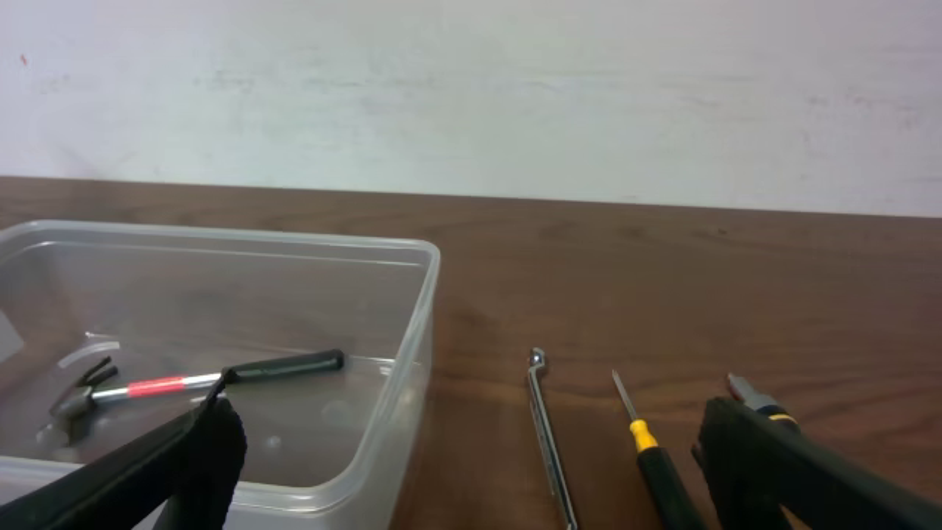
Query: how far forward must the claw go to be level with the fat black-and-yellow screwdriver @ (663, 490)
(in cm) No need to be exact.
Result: Roughly 11 centimeters ahead of the tips.
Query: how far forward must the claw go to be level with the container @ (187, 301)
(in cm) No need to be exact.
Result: Roughly 24 centimeters ahead of the tips.
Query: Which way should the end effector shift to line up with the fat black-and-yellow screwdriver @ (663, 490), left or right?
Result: The fat black-and-yellow screwdriver @ (663, 490)? right.
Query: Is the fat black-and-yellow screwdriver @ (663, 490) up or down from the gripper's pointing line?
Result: It's down.
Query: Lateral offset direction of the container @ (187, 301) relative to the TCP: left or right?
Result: It's left for the container @ (187, 301).
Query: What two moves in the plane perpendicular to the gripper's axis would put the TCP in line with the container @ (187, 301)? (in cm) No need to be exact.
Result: It's 21 centimeters left and 10 centimeters down in the gripper's frame.
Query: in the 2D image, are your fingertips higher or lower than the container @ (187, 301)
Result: In the 2D image, the fingertips appear lower than the container @ (187, 301).
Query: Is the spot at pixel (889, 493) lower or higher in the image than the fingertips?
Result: The spot at pixel (889, 493) is lower in the image.
